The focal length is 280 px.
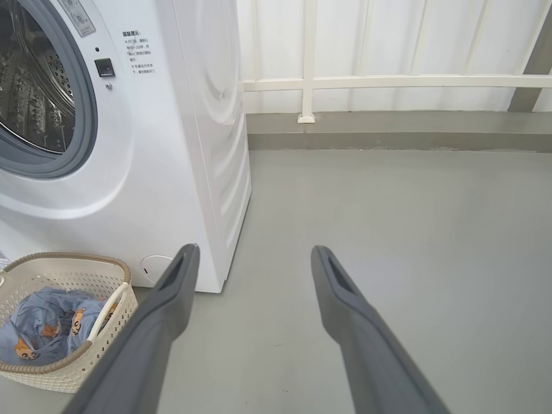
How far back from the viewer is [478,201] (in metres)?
0.837

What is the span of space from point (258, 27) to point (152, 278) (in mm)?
971

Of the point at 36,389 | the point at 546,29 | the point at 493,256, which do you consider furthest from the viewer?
the point at 546,29

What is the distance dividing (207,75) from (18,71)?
0.400 m

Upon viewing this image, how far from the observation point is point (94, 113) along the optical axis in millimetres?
381

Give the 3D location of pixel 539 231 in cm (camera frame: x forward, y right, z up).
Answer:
(72.8, 63.7, -5.9)

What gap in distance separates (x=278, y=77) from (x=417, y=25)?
51.4cm

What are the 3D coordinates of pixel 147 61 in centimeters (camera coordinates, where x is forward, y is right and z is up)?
(31.8, -15.1, 17.2)

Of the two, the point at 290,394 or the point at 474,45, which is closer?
the point at 290,394

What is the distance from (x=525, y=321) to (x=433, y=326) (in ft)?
0.543

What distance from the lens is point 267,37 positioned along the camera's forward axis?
1.066 meters

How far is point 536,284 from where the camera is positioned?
1.980ft

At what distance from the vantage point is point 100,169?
0.437 m

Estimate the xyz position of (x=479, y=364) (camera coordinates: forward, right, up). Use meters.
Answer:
(0.482, 0.330, -0.255)

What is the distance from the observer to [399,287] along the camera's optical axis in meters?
0.610

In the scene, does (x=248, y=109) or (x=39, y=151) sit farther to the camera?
(x=248, y=109)

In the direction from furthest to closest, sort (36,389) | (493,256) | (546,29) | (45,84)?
(546,29), (493,256), (45,84), (36,389)

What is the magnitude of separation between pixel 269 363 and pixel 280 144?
2.785 ft

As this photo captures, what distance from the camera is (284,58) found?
110.5cm

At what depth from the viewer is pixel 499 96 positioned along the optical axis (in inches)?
47.15

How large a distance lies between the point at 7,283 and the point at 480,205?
1.134 m

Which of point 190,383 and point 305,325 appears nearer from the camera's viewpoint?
point 190,383

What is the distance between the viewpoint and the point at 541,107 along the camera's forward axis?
1.182 metres
